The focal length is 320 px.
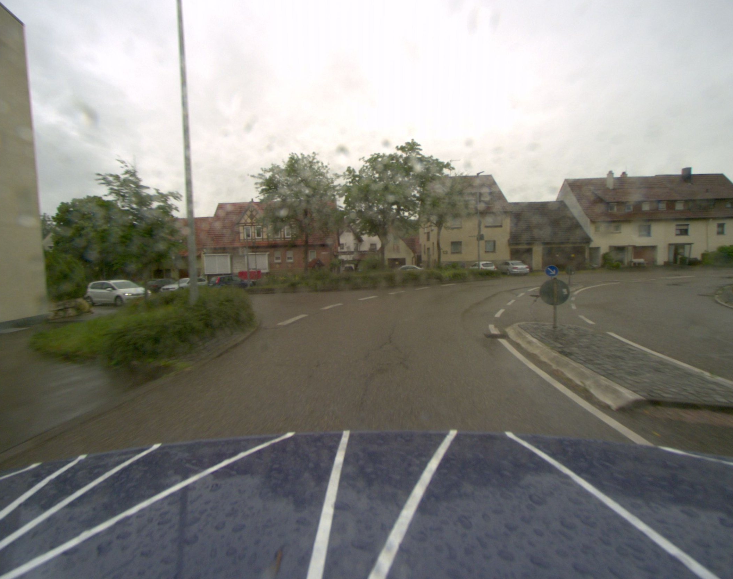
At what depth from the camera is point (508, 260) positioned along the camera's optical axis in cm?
3676

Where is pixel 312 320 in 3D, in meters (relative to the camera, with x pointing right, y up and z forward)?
(-1.67, -0.93, 9.51)

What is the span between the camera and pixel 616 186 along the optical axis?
38768 mm

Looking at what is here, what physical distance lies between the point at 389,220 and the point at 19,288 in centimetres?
2272

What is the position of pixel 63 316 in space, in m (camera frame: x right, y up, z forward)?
(-11.79, -1.04, 11.59)

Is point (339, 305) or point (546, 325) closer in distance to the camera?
point (546, 325)

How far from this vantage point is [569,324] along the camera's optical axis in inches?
371

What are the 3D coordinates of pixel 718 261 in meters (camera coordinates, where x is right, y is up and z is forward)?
(35.33, 2.90, 34.20)

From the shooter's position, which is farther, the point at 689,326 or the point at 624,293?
the point at 624,293

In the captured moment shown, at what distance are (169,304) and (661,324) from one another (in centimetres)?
1502

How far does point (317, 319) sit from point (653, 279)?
26.6 m

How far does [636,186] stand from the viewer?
127ft

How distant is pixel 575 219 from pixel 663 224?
8.26m

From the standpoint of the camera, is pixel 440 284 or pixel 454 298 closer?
pixel 454 298

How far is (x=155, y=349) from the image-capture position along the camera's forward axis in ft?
16.4

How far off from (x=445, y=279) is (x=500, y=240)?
671 inches

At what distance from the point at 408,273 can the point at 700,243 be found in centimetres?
3679

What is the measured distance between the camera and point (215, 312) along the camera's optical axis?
615 centimetres

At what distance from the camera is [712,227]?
3668cm

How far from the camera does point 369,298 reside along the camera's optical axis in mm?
15514

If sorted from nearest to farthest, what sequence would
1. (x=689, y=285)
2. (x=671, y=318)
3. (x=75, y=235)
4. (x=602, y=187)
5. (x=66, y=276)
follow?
(x=671, y=318), (x=66, y=276), (x=689, y=285), (x=75, y=235), (x=602, y=187)

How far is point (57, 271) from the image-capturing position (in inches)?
440

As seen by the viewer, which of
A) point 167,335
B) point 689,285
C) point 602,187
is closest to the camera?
point 167,335
